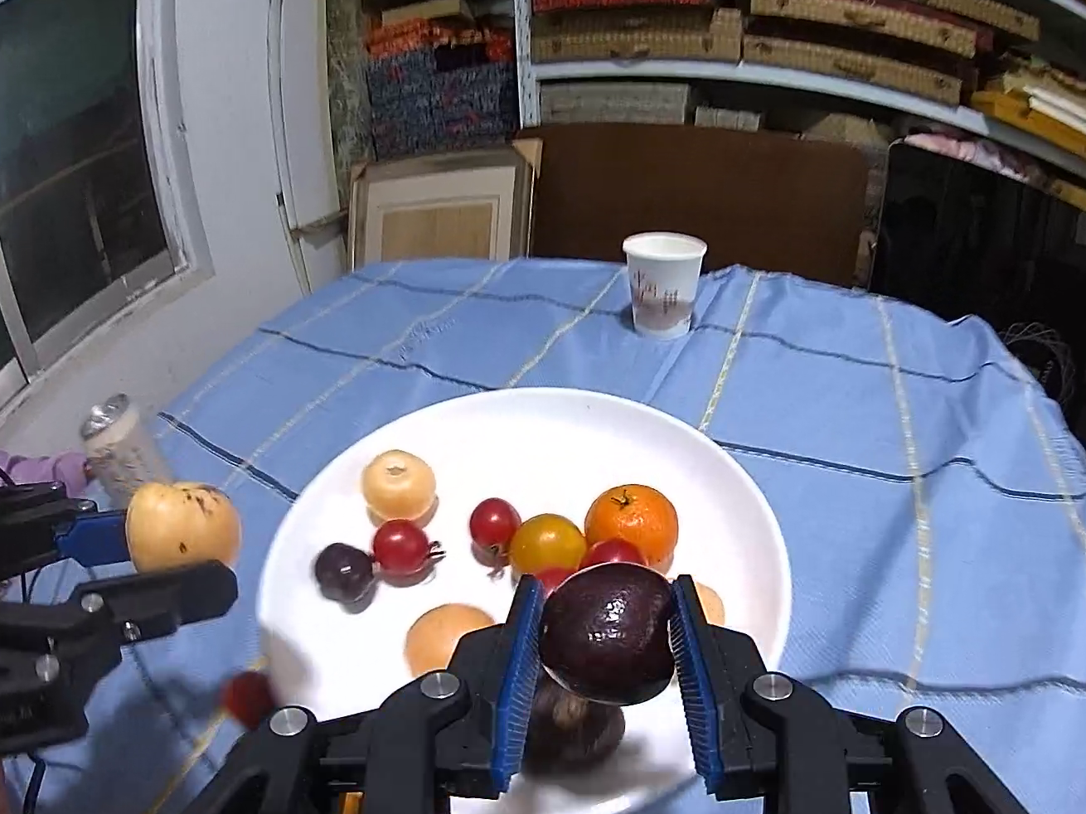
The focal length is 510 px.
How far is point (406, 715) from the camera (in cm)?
6.8
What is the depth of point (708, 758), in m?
0.067
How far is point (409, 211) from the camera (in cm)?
128.1
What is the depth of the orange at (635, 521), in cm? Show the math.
Real size ≈ 4.3 cm
Edge pixels: (591, 505), (677, 536)
Size in the image = √((677 − 591)² + (536 − 505)²) = 91 px
Distance = focal length × real size ÷ size in the image = 510 × 4.3 ÷ 91 = 24.1 cm
